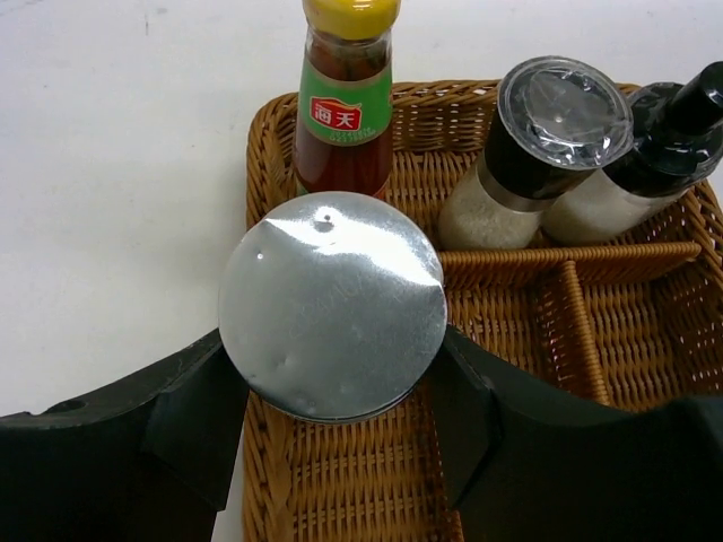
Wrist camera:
which is deeper the black-capped bottle near (650, 158) or the wicker tray near (633, 340)
the wicker tray

Which has more distance from the camera: pixel (150, 115) or the silver-lidded spice jar near (333, 306)?
pixel (150, 115)

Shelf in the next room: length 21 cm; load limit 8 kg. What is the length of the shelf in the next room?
21 cm

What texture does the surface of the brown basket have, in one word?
Woven

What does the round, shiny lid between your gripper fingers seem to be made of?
Silvery metal

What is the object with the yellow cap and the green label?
It is a bottle of dark reddish-brown sauce.

